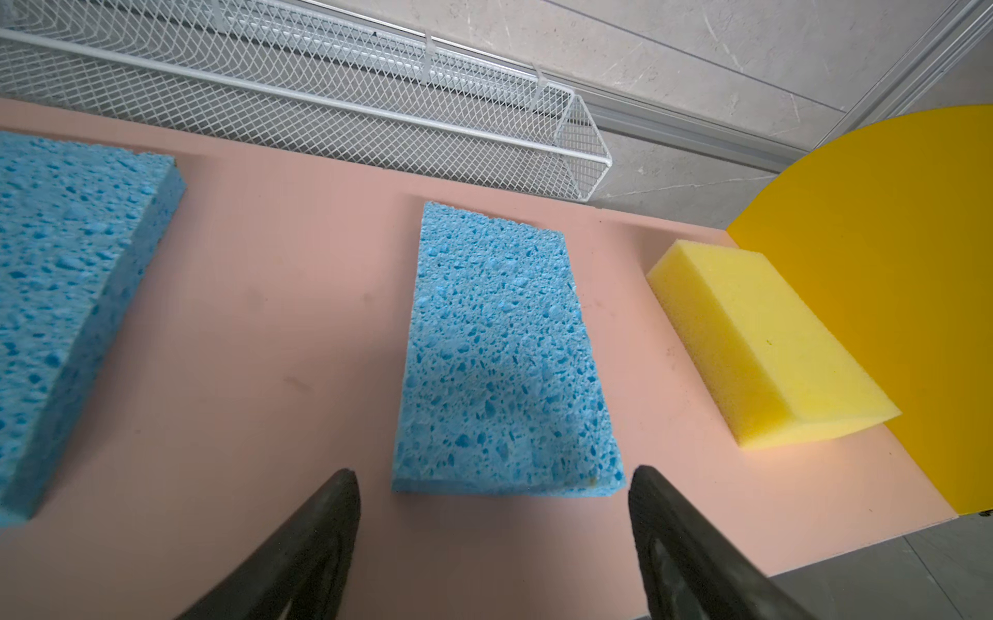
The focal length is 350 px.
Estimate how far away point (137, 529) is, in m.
0.084
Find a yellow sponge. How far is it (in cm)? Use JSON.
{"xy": [791, 390], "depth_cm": 14.5}
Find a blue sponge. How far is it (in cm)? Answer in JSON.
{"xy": [505, 418], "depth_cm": 11.1}
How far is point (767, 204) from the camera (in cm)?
26.3
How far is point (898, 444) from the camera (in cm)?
19.0
